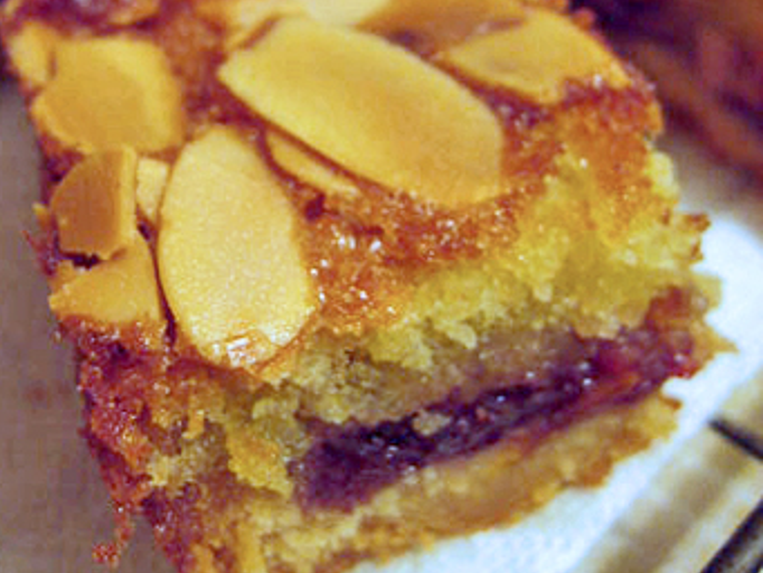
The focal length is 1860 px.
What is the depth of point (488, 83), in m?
0.132
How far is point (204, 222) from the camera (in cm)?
12.3
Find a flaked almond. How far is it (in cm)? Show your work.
Position in the image: (372, 110)
Edges: (238, 52), (500, 171)
Apparent size = sqrt((500 - 238)^2 + (171 - 52)^2) = 288 px
Physical size: about 2.0 cm
Distance from the camera = focal length * physical size / apparent size = 1860 * 2.0 / 288 = 12.9 cm
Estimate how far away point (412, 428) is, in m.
0.130
